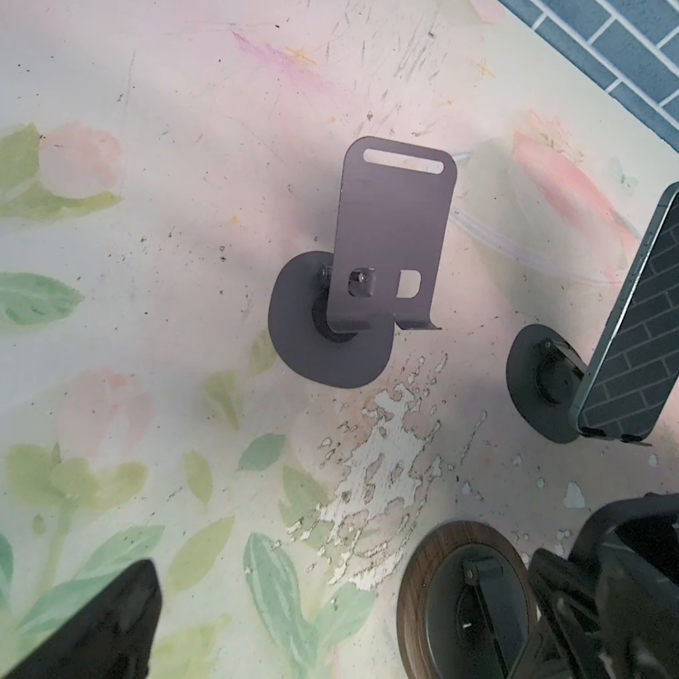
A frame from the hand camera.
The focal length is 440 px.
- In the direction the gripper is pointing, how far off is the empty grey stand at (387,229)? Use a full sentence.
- Projected onto the approach axis, the distance from the fingertips to the empty grey stand at (387,229) comes to 150 millimeters.
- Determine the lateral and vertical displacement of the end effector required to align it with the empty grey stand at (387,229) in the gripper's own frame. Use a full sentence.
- The alignment correction needed for the empty grey stand at (387,229) in the gripper's own frame is 8 millimeters right and 27 millimeters up.
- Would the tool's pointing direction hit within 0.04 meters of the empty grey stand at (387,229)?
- Yes
